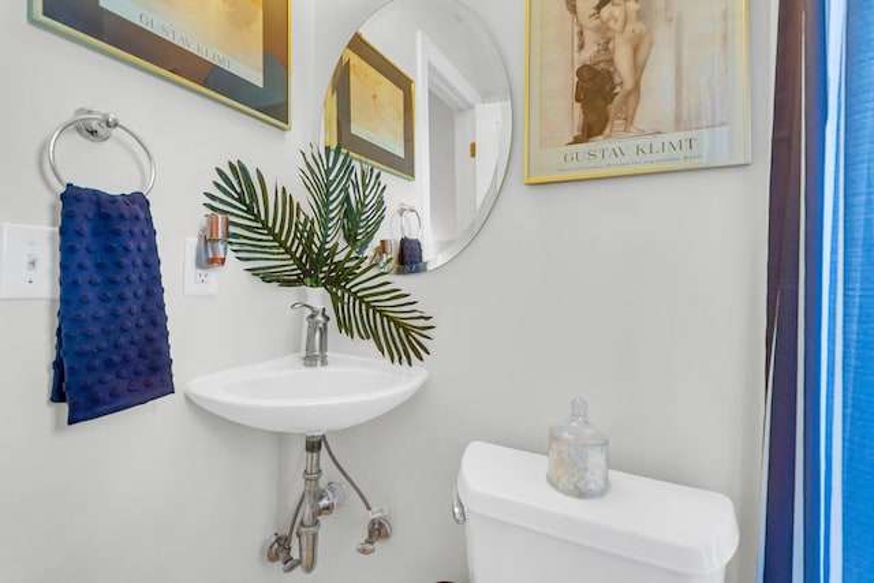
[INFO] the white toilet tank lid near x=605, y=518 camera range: 29.2 inches
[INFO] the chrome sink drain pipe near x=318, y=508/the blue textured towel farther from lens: The chrome sink drain pipe
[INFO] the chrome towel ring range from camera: 32.5 inches
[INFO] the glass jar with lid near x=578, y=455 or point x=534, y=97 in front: The glass jar with lid near x=578, y=455
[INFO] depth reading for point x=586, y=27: 37.7 inches
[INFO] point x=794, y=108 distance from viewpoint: 30.4 inches
